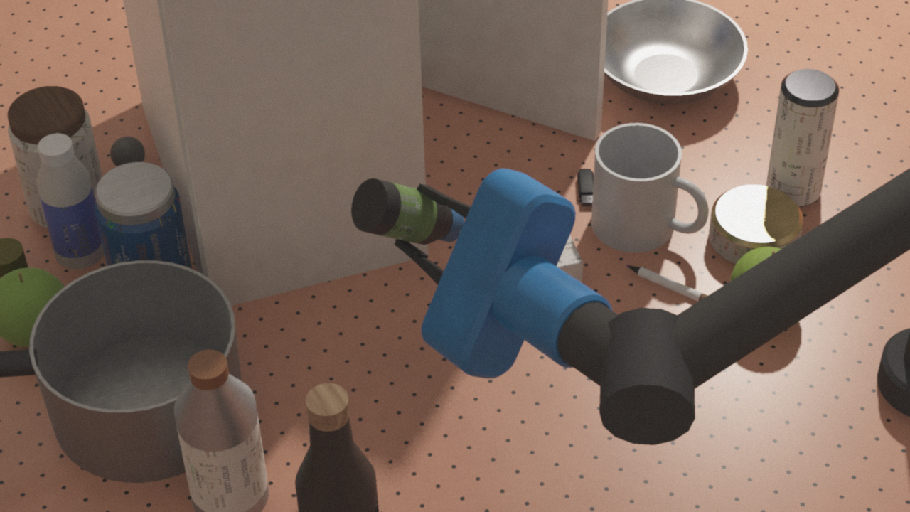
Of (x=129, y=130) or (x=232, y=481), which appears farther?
(x=129, y=130)

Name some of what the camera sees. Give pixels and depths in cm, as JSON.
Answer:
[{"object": "ball", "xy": [126, 151], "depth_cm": 173.2}, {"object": "jar", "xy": [141, 215], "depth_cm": 153.6}]

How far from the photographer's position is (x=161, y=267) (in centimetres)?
153.5

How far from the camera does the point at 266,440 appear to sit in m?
1.515

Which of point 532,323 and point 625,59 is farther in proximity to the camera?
point 625,59

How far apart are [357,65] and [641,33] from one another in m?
0.485

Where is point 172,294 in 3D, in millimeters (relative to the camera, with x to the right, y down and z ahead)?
(-248, 34, 1556)

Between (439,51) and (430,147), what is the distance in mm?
99

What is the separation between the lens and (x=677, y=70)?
1844 mm

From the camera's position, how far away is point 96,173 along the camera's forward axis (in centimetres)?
167.7

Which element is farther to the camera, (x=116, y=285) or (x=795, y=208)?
(x=795, y=208)

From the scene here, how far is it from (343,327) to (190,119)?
25.6 centimetres

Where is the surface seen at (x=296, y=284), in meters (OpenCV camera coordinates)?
(-0.146, 0.027, 1.635)

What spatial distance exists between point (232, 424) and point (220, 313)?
0.178 meters

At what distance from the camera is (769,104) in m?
1.811

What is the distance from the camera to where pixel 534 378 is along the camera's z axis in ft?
5.114

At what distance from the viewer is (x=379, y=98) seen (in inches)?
59.56

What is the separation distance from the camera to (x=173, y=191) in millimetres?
1561
